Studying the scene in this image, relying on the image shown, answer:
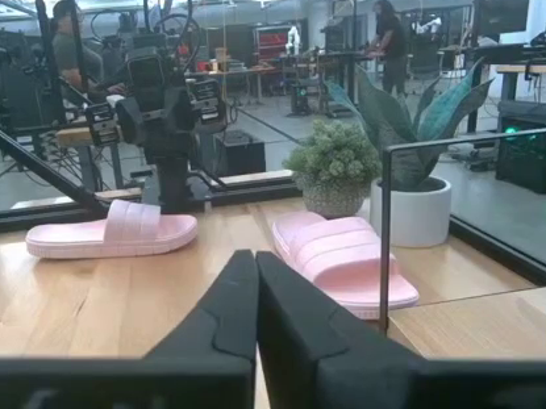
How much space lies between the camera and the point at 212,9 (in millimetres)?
3696

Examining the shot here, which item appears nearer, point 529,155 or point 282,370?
point 282,370

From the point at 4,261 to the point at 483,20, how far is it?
4262 mm

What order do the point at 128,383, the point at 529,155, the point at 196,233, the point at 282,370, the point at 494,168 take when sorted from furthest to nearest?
the point at 494,168 > the point at 529,155 > the point at 196,233 > the point at 282,370 > the point at 128,383

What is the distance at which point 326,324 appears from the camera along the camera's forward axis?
0.071 metres

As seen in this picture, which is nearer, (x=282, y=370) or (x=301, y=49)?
(x=282, y=370)

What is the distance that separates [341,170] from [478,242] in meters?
0.187

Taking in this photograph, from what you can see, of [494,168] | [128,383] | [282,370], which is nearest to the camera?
[128,383]

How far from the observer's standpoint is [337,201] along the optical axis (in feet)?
2.098

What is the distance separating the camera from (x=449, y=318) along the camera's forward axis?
349 mm

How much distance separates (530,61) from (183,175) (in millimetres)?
3603

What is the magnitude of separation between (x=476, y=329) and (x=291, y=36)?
12.881 ft

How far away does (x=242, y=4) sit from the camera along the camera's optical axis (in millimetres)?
3755

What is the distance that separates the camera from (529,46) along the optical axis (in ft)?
11.909

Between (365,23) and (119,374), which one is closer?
(119,374)

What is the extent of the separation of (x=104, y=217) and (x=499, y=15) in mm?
4053

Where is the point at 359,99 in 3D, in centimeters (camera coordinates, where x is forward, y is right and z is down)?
(53.0, 10.1, -12.5)

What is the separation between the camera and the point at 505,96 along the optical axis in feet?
12.471

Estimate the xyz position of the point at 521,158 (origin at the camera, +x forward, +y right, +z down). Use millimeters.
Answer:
(3416, 1810, -338)

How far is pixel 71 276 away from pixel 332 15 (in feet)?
12.852

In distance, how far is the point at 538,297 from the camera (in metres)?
0.372

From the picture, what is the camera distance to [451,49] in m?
4.023

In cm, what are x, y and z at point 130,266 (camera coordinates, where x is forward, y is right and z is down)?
(54.8, -18.8, 8.2)
